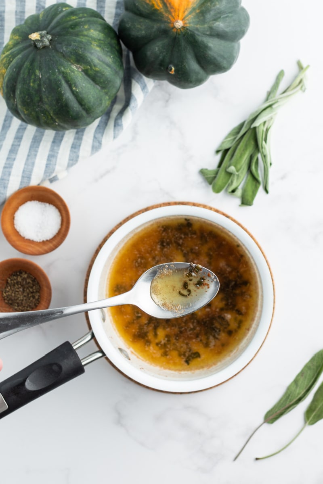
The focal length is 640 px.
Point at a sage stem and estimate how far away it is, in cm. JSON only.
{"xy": [284, 446], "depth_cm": 63.2}
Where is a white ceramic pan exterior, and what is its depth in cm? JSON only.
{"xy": [126, 353], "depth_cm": 60.4}
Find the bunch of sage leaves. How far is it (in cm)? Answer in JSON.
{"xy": [250, 146], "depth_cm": 61.3}
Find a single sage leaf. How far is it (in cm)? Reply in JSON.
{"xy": [223, 172], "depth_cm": 61.3}
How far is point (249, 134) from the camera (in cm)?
61.3
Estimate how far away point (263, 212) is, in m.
0.622
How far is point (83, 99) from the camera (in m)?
0.554
